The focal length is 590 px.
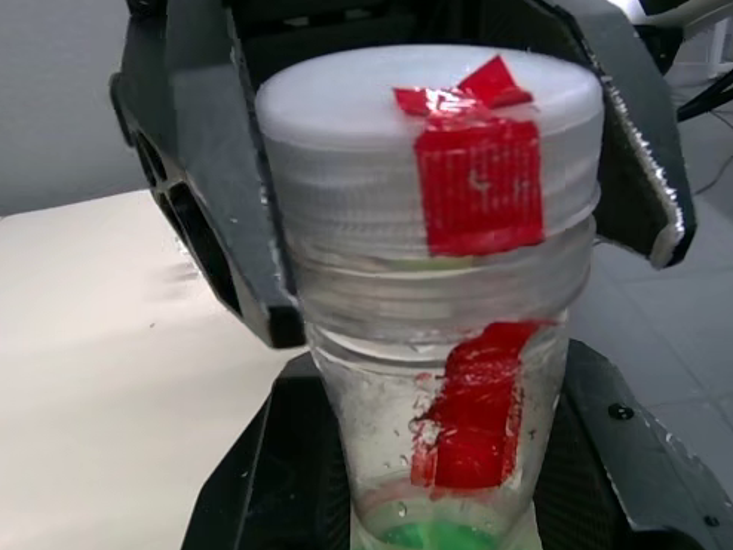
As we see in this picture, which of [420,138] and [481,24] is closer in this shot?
[420,138]

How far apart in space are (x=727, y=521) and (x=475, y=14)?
0.09 meters

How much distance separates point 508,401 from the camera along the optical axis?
59 millimetres

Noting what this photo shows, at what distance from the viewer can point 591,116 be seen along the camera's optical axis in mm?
56

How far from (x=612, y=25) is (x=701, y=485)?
5.7cm

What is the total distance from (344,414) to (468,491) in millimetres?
16

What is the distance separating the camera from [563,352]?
6.3 cm

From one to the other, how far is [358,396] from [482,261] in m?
0.02

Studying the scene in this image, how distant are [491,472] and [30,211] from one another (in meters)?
0.62

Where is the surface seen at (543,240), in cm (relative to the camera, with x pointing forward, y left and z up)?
(5.6, -1.7, 0.3)

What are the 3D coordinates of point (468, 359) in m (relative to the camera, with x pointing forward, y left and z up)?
(0.058, -0.010, -0.008)

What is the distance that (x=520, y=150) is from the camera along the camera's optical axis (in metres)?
0.05

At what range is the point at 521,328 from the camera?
2.23 inches

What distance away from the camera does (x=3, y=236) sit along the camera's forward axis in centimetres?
53.6

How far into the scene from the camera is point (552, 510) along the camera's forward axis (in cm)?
7.1

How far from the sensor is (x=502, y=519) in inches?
2.80

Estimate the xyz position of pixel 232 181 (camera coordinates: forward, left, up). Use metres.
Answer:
(0.063, 0.014, 0.010)

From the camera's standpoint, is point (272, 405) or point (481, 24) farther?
point (481, 24)

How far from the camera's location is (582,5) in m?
0.08
